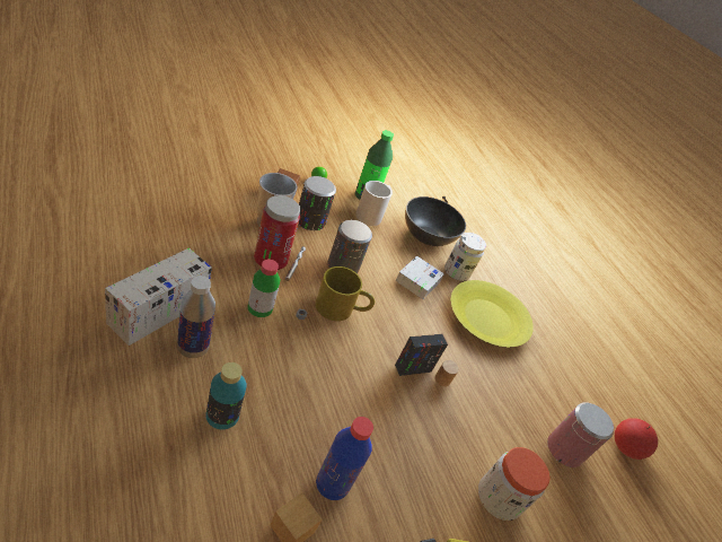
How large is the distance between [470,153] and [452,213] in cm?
46.7

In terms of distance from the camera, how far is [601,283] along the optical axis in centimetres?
150.3

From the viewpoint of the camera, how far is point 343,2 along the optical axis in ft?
8.348

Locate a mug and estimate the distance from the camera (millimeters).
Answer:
(337, 302), 1104 millimeters

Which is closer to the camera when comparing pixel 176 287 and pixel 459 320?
pixel 176 287

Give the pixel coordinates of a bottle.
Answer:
[226,396]

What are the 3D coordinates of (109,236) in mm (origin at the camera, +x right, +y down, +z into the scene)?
(-507, -70, 1137)

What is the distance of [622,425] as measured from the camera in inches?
42.86

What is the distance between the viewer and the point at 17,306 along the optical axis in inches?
37.91

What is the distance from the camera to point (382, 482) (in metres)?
0.917

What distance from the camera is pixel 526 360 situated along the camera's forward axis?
121.3 cm

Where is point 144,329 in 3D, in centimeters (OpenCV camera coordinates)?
(-37.5, 10.1, 97.6)

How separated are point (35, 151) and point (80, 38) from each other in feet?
1.959

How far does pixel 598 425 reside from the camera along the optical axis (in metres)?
0.987

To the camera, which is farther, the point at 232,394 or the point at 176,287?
the point at 176,287

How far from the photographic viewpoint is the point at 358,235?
1.183 m

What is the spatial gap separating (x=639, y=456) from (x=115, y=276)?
104.9cm

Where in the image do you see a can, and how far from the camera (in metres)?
(350, 245), 1.176 metres

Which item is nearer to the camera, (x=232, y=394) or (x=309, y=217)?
(x=232, y=394)

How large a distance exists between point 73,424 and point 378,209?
804 mm
